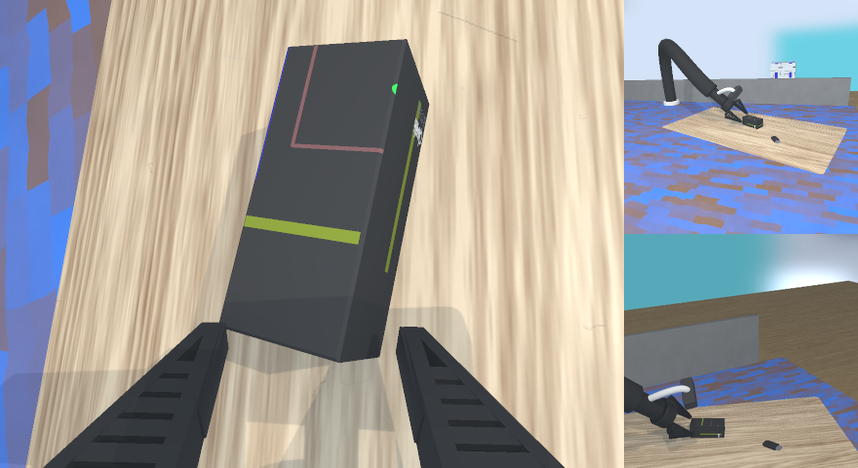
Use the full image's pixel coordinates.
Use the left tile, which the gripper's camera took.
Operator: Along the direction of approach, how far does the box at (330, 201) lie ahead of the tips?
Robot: 1.5 centimeters
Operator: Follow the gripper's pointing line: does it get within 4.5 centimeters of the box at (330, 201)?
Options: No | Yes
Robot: Yes
